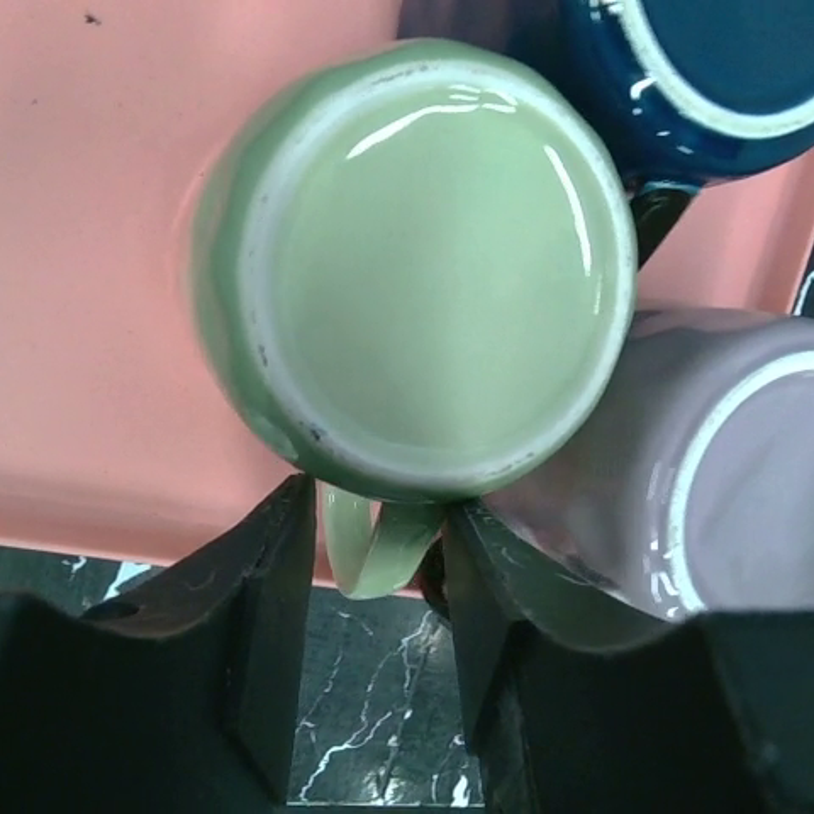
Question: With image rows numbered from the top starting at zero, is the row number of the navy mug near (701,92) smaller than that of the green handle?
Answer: yes

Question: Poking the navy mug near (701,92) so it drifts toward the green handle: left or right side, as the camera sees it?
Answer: right

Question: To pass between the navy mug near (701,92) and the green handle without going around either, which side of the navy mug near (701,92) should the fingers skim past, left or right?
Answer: left

